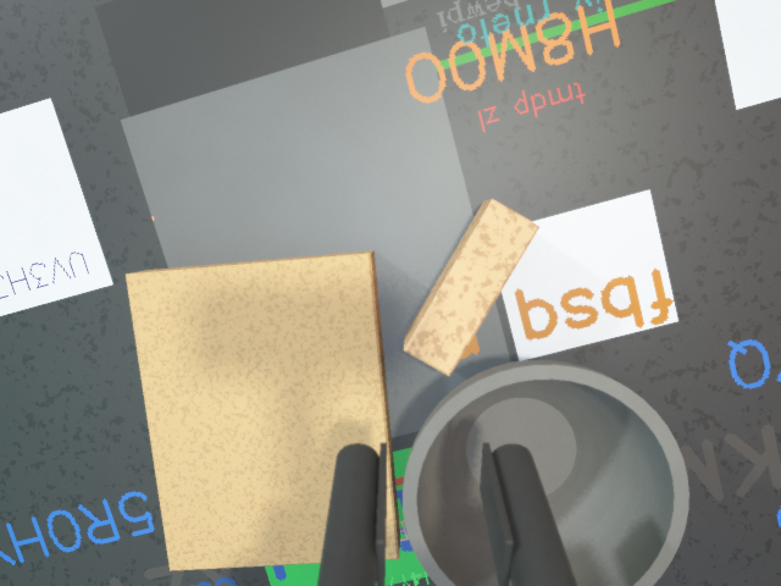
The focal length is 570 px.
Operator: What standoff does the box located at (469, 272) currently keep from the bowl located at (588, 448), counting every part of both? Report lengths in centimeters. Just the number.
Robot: 0.4
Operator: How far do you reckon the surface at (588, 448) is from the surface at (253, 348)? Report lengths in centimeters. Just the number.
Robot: 12.2
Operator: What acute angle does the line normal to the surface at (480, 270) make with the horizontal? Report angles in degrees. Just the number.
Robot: 90
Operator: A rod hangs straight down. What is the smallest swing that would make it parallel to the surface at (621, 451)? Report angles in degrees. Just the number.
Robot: 30
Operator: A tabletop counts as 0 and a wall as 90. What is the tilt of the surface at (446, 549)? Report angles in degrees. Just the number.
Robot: 76
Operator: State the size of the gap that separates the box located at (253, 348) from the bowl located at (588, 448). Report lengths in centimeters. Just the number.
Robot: 1.1
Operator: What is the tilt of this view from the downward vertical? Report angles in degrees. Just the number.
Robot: 8
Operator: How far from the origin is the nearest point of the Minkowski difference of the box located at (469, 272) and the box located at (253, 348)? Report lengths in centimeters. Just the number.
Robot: 0.8
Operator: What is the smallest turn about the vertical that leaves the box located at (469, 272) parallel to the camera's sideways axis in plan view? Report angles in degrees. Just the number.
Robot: 60
